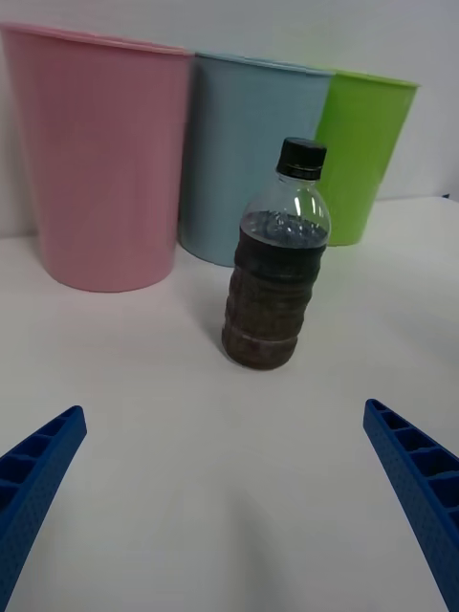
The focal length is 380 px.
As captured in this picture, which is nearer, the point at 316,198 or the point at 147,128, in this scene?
the point at 316,198

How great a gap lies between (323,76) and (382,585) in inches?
16.03

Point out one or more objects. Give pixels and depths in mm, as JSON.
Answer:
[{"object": "bottle", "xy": [275, 266], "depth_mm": 268}]

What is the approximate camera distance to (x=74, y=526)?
0.196 metres

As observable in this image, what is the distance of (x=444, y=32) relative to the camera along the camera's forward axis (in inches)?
24.41

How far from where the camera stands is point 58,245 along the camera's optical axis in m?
0.365

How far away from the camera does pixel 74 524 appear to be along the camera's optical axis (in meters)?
0.197

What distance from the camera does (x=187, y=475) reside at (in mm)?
228

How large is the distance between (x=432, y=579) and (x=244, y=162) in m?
0.367

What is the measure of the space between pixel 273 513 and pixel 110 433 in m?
0.115

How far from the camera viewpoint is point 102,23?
1.306ft

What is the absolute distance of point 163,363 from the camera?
0.312 meters

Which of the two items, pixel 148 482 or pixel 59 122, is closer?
pixel 148 482

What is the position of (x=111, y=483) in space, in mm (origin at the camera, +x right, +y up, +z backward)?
(-68, -103, -219)

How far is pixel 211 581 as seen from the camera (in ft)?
0.594

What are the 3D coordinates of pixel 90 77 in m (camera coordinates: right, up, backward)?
(-0.102, 0.170, -0.275)

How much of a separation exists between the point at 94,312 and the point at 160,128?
7.01 inches

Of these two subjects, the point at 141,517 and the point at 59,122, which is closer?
the point at 141,517
